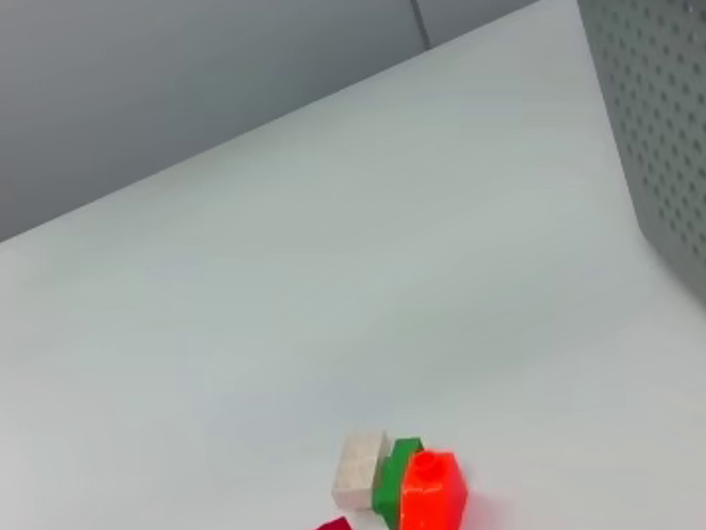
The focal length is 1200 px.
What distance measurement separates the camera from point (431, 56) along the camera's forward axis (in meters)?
0.763

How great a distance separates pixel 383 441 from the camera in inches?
17.56

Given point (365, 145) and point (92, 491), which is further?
point (365, 145)

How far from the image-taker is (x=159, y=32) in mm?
860

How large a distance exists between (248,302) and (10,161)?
39.0 cm

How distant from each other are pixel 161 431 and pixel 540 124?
261mm

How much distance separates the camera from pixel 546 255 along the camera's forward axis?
53.5 cm

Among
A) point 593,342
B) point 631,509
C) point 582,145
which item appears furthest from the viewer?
point 582,145

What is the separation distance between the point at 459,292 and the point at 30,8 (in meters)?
0.455

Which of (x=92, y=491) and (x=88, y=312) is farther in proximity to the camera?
(x=88, y=312)

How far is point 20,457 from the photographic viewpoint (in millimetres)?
539

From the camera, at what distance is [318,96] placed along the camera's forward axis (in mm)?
901

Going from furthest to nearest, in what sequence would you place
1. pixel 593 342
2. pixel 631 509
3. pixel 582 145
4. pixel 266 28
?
pixel 266 28
pixel 582 145
pixel 593 342
pixel 631 509

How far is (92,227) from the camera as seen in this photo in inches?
28.36

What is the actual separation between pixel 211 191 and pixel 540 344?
28.3 cm

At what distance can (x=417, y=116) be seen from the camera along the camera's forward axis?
696mm

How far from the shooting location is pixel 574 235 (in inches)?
21.29

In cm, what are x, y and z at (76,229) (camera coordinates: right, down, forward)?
(-16.9, -2.2, 72.5)

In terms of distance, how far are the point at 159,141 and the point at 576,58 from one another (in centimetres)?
34.7

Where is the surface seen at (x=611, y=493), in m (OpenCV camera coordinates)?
(0.085, 0.075, 0.407)

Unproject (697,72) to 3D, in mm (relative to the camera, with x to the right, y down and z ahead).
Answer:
(102, -57, 366)

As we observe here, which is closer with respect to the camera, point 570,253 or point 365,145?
point 570,253

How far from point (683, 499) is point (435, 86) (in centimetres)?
37.9
